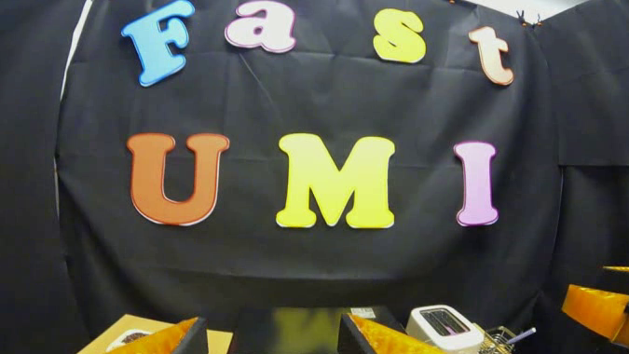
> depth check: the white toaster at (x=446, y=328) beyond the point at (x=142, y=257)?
No.
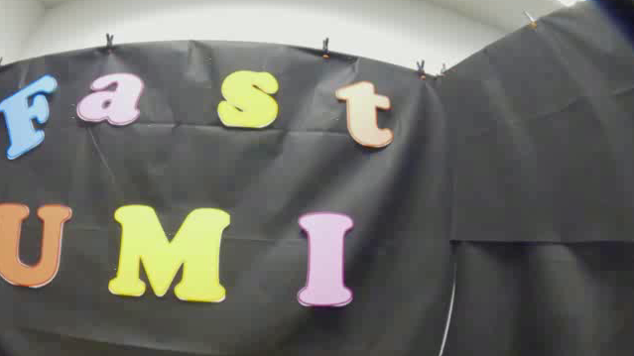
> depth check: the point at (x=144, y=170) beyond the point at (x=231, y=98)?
No.
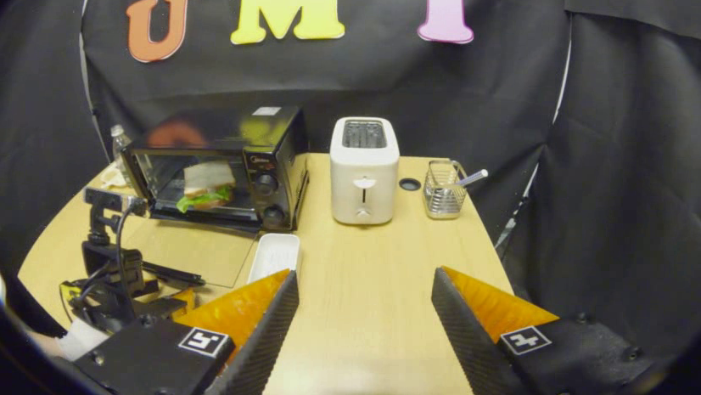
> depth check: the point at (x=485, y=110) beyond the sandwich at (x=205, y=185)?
Yes.
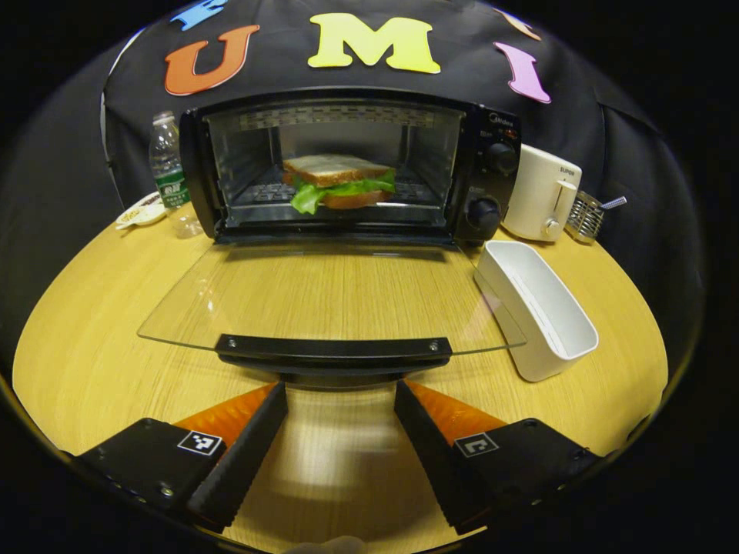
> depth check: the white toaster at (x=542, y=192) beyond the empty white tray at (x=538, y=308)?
Yes.
